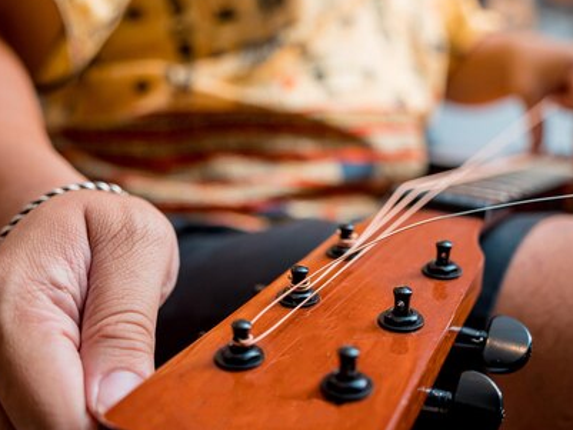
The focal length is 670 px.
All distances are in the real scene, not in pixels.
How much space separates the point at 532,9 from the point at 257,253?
158 centimetres

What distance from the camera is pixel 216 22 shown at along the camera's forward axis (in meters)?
0.70

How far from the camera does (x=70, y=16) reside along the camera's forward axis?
1.92ft

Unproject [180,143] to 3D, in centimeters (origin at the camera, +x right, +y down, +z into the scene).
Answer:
(-11, -7, 70)

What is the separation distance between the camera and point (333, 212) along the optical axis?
0.74 m

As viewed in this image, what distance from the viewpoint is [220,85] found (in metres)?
0.70

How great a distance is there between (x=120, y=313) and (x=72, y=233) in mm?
63

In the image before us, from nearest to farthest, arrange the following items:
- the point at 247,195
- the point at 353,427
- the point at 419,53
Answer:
the point at 353,427, the point at 247,195, the point at 419,53

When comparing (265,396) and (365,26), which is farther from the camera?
(365,26)

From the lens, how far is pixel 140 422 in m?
0.26

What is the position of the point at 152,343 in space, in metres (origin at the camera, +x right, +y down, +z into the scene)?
(-0.07, 0.06, 0.32)

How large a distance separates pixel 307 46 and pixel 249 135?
0.12 metres

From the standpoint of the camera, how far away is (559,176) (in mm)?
915

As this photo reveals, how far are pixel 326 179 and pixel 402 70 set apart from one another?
205 mm

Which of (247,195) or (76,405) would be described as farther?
(247,195)

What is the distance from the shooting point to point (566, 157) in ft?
3.98

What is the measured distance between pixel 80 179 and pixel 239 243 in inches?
5.1

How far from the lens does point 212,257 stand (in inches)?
20.3

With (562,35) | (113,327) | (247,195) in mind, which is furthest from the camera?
(562,35)

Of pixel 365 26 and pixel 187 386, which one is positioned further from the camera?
pixel 365 26

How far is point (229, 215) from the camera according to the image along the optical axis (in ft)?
2.25

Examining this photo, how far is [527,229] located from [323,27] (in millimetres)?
347

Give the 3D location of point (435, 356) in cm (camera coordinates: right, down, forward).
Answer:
(7, 7, 32)
